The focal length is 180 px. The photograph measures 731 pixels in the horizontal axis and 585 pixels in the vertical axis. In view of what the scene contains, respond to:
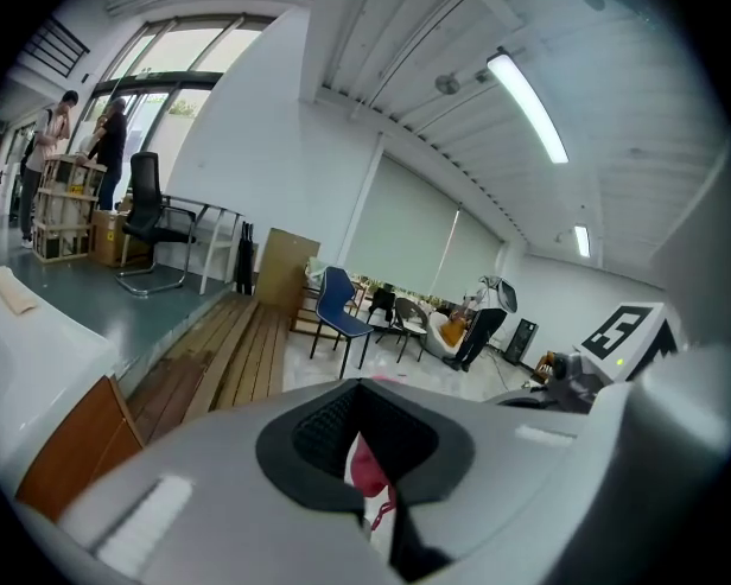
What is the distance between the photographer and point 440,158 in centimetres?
218.5

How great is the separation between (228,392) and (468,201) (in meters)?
3.931

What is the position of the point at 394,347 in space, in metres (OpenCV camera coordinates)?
(0.398, 0.743, 2.369)

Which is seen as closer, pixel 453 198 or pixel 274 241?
pixel 274 241

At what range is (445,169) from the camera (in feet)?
7.413

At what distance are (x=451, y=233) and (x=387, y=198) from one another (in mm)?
1390

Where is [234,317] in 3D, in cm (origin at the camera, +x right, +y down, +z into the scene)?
(-104.8, 20.4, 122.7)

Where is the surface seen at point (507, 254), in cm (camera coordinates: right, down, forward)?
(321.2, -84.7, 344.2)

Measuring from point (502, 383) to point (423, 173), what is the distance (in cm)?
350.9

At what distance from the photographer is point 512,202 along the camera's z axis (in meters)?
2.528

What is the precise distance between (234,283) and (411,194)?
8.730ft

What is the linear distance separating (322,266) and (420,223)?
183.6 centimetres

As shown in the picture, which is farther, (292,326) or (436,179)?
(436,179)

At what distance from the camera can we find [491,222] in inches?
124.06

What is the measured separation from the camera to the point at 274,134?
1479 mm

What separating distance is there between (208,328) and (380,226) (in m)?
2.260

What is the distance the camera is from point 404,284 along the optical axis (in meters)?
2.839

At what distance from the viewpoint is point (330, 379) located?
1.301 meters

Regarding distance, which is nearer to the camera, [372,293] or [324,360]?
[324,360]

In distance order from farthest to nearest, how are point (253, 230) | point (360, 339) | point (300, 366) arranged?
point (360, 339) > point (253, 230) > point (300, 366)

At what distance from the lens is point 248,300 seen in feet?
5.308

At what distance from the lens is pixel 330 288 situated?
1478 millimetres

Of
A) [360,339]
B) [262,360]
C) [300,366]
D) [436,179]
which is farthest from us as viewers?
[436,179]
